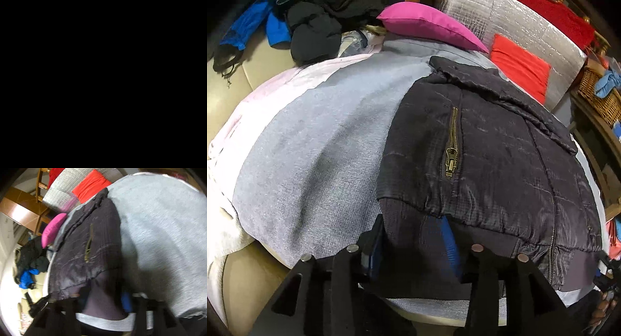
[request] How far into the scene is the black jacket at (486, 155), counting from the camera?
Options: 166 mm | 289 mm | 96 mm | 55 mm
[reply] 166 mm
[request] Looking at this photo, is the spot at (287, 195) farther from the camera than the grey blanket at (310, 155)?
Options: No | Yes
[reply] No
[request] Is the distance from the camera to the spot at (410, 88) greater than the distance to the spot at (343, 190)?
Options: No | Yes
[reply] Yes
